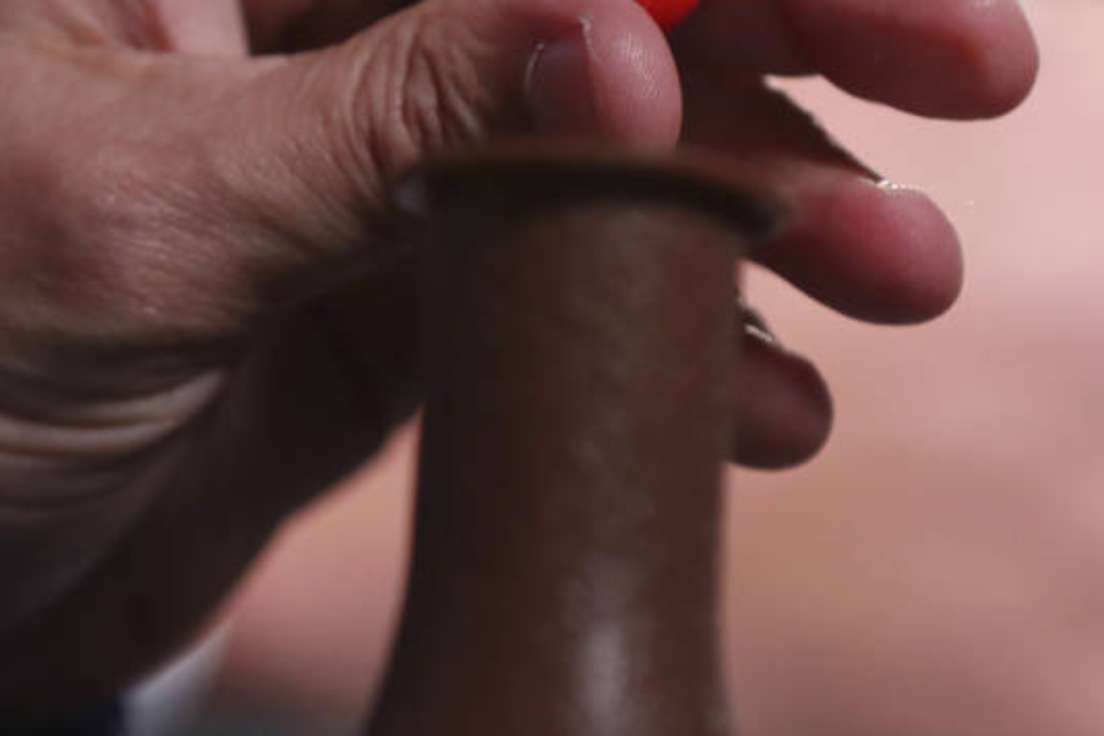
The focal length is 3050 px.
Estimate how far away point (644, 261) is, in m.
0.256
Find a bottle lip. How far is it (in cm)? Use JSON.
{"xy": [600, 176], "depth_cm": 25.5}
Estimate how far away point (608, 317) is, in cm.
25.6
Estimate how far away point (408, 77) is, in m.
0.330
